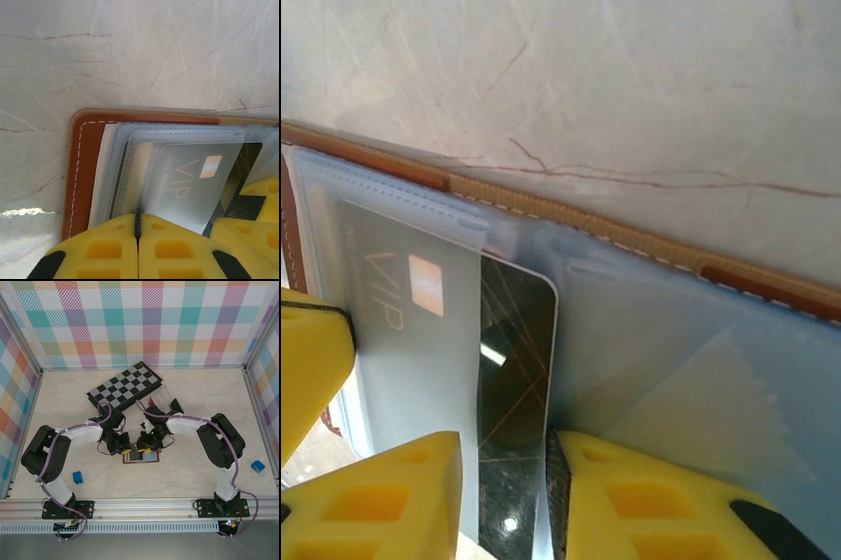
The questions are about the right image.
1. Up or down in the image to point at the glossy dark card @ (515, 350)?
up
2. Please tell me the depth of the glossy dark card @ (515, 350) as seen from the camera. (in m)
roughly 0.08 metres
